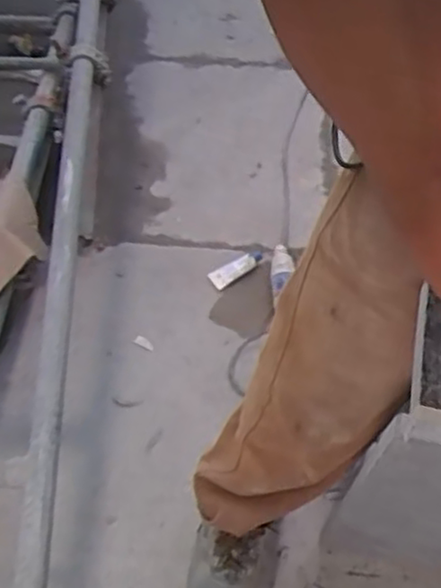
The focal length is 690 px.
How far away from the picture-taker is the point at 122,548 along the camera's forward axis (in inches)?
41.36

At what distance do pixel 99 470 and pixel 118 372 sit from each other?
0.575 feet

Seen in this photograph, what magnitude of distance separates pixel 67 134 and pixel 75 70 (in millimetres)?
145

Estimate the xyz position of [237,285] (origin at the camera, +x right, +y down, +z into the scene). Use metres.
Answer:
(0.032, -0.015, 1.292)

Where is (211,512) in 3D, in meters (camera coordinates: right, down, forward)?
(-0.011, 0.278, 0.897)

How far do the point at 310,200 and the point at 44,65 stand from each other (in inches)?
23.51

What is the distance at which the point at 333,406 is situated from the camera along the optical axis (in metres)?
0.635

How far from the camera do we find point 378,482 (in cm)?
65.0

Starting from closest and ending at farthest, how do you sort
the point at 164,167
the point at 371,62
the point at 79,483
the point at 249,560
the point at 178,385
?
the point at 371,62, the point at 249,560, the point at 79,483, the point at 178,385, the point at 164,167

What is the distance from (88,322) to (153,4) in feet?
2.908

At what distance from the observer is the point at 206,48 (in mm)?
1646

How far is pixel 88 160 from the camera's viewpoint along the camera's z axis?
1223mm

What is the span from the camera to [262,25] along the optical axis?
1.671m

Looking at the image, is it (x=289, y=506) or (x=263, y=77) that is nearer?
(x=289, y=506)

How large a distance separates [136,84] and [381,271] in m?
1.182

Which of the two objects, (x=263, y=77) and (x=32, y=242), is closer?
(x=32, y=242)

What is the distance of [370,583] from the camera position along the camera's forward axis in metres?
1.022

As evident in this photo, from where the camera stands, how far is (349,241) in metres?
0.539

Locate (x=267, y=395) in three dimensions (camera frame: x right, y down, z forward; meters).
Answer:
(0.050, 0.107, 0.739)

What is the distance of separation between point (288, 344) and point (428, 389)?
0.301 meters

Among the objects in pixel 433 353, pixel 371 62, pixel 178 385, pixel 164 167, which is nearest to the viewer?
pixel 371 62

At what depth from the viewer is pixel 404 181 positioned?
306 mm

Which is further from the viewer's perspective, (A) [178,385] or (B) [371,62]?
(A) [178,385]
